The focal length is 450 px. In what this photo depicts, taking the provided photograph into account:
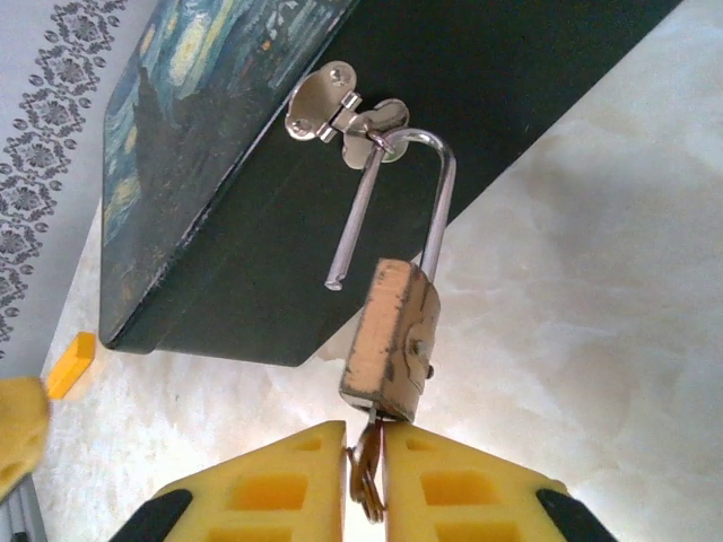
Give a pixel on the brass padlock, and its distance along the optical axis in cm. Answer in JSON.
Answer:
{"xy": [390, 339], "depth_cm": 8.1}

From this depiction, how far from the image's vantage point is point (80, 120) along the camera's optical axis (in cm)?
59.9

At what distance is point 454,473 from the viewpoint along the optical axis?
71 mm

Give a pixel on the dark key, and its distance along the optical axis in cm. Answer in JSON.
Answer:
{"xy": [364, 480], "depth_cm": 8.2}

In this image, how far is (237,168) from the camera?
0.120 meters

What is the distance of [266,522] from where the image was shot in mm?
58

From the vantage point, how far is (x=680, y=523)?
0.341 ft

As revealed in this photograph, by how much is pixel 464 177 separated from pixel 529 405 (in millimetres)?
78

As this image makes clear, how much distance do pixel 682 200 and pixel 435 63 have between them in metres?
0.077

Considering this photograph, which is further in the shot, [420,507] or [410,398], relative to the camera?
[410,398]

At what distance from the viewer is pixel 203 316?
15.9 cm

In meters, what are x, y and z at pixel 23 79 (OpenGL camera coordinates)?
(-0.425, 0.246, -0.552)

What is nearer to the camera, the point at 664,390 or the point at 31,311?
the point at 664,390

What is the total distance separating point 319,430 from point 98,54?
70.6 centimetres

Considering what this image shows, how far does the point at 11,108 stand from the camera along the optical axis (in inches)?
21.64

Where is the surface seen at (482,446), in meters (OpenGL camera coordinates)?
(0.039, -0.055, -0.141)

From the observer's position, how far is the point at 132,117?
210 mm

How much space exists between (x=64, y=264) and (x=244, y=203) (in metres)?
0.619
